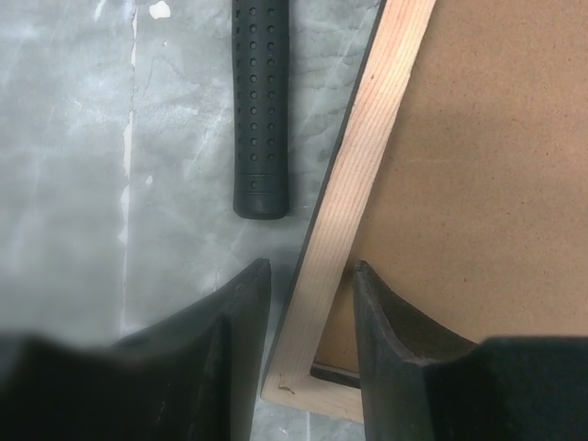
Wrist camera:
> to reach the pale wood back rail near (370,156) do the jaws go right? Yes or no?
Yes.
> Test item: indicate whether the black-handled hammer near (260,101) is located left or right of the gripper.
Left.
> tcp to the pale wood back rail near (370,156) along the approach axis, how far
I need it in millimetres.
27mm.
